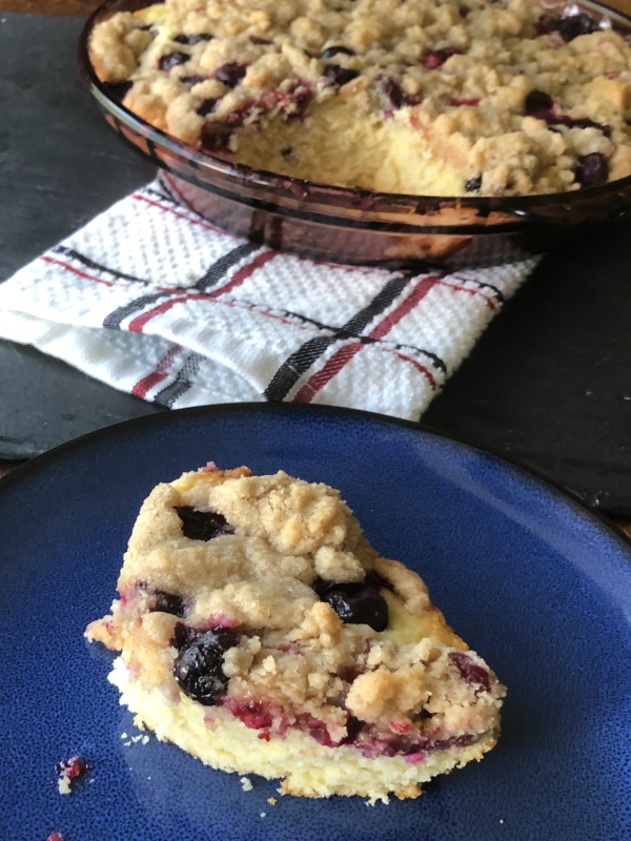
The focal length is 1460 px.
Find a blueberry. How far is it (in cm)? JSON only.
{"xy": [202, 662], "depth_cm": 33.0}
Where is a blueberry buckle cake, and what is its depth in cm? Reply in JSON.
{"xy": [288, 643], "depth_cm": 33.7}
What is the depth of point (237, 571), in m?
0.350
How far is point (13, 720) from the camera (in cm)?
34.4
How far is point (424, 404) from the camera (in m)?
0.451
